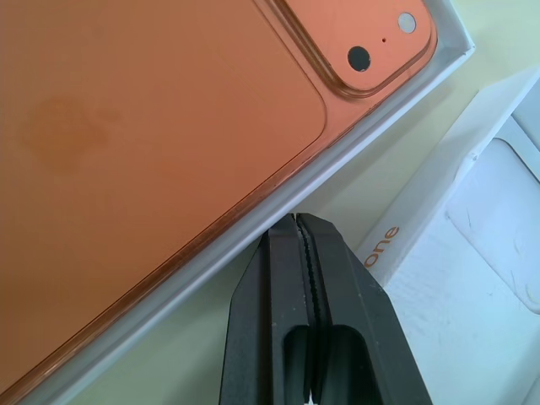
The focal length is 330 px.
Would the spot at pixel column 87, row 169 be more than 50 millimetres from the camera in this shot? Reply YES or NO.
YES
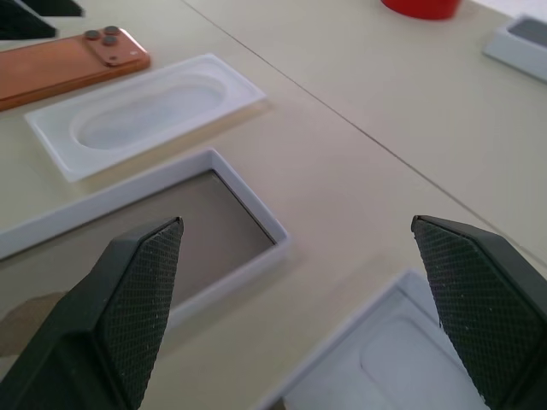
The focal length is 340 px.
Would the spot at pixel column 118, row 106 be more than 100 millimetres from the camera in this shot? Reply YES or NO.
YES
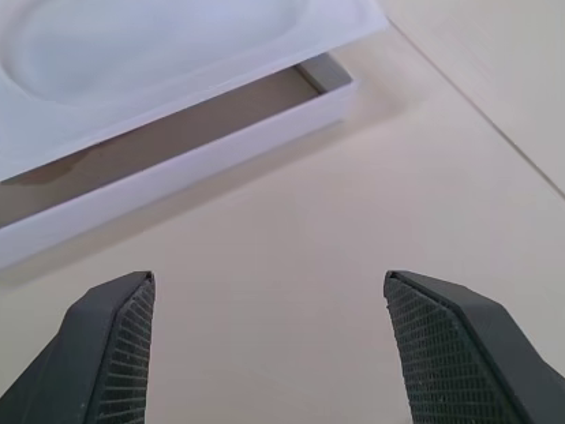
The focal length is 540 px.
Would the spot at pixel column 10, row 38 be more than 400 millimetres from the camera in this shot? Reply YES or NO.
NO
